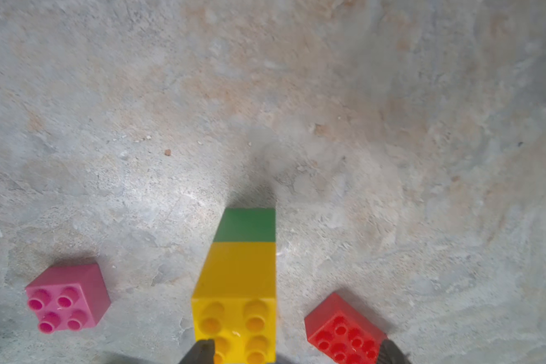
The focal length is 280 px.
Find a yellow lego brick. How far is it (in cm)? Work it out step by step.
Position in the image: (234, 299)
Edges: (191, 305), (275, 305)
Apparent size = 275 - 191 = 84 px
Real size ≈ 3.1 cm
Distance from the camera = focal length × real size / apparent size = 280 × 3.1 / 84 = 10.3 cm
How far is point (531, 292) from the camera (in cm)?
21.8
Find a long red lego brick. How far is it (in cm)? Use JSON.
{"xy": [342, 332], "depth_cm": 19.0}
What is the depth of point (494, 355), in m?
0.24
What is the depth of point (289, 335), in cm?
21.6
